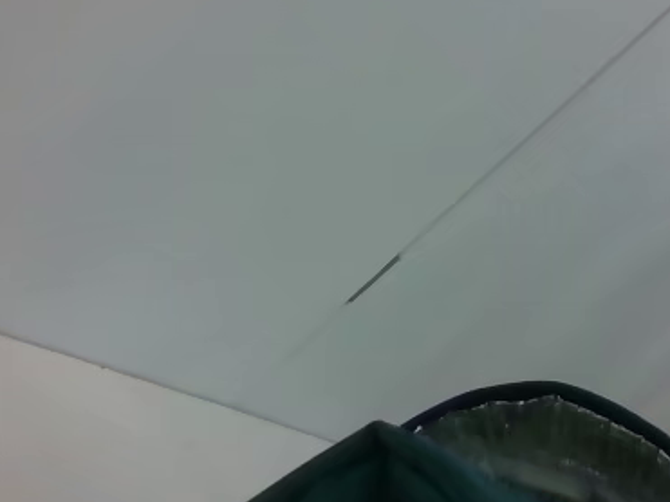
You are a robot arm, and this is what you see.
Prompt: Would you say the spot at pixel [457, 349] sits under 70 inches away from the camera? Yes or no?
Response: Yes.

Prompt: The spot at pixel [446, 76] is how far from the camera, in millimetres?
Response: 564 millimetres.

